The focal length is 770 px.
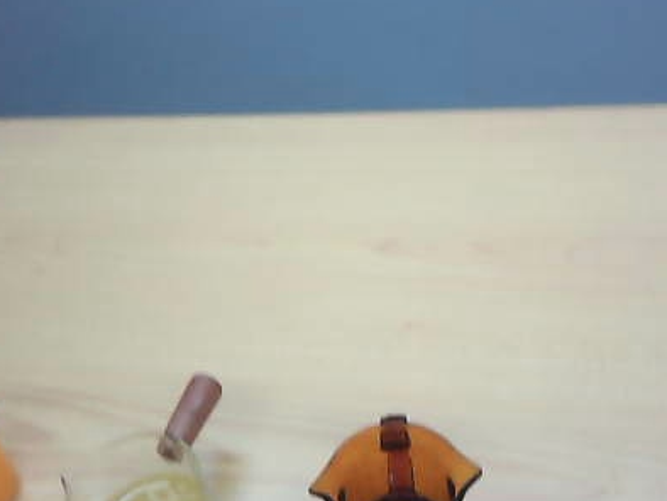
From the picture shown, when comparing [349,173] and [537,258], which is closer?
[537,258]

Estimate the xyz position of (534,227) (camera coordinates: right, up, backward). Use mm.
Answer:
(140, 16, -538)

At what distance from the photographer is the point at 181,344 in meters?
0.493

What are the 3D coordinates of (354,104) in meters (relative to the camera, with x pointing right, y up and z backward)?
(0.019, 0.132, -0.698)

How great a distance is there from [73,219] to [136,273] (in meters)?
0.107

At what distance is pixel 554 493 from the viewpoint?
0.371 meters

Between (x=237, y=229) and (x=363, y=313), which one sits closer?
(x=363, y=313)

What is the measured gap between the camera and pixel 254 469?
407 millimetres

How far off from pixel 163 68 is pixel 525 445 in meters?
0.490

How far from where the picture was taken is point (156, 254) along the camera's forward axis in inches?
22.63

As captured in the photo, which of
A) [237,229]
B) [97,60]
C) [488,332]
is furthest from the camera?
[97,60]

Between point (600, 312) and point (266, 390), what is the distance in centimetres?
20.6

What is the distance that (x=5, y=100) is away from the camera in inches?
30.68

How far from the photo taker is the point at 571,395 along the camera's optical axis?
0.417 m

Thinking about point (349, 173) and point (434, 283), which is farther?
point (349, 173)

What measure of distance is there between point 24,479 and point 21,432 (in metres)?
0.037

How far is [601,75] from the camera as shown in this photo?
634 mm

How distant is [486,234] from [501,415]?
6.36 inches

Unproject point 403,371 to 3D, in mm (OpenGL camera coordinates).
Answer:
(41, -71, -447)

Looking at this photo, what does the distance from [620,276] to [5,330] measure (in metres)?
0.409

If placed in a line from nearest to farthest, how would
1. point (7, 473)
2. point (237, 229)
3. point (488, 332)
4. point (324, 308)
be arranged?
point (7, 473) < point (488, 332) < point (324, 308) < point (237, 229)

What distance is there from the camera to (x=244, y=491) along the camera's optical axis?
397 millimetres

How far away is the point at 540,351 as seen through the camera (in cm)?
44.6
